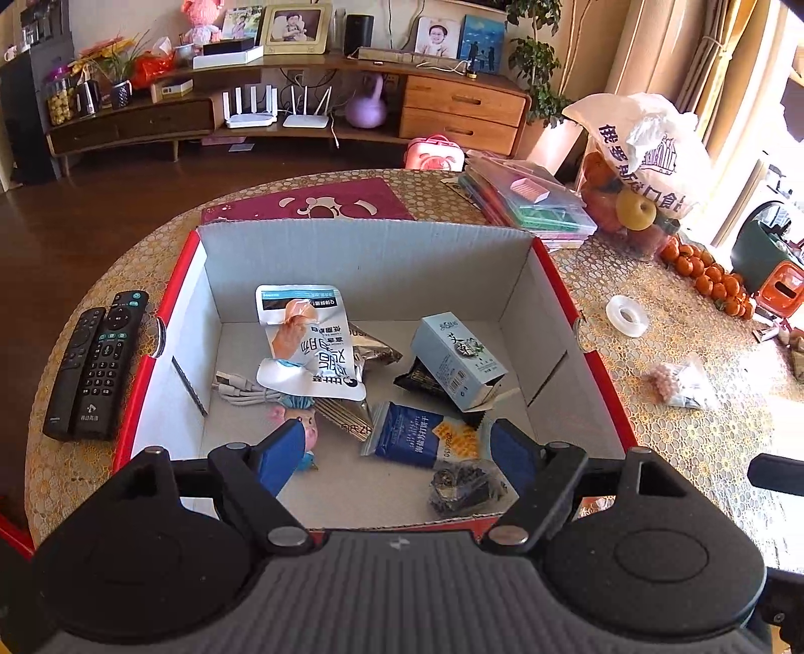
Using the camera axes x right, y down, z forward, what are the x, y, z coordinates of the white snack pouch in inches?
-2.5, 0.2, 10.0

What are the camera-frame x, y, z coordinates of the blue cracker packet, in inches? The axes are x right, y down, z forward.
0.6, 3.0, 10.5

